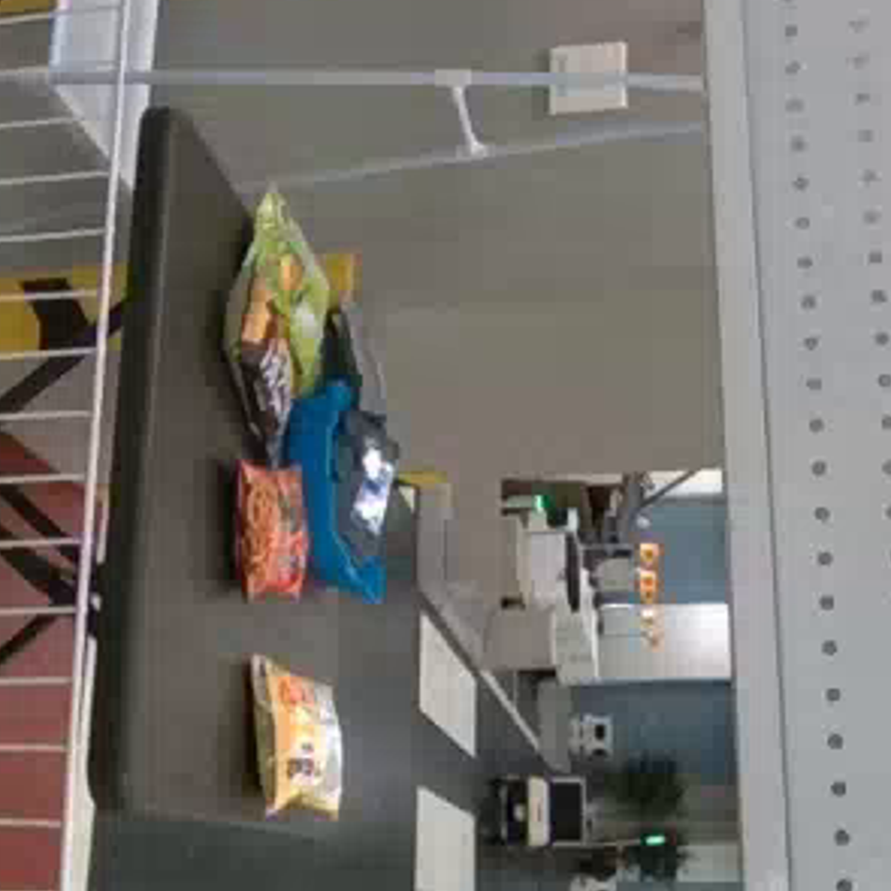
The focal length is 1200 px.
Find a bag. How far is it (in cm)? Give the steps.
Pixel: (300, 744)
Endpoints: (294, 675), (304, 804)
Span in the image = √((304 − 294)² + (804 − 675)²) = 129 px
True span ≈ 16.2 cm
Distance = focal length × true span / span in the image = 1200 × 16.2 / 129 = 150.7 cm
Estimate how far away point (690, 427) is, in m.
2.205
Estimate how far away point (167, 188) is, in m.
1.292
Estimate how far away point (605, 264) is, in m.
1.734
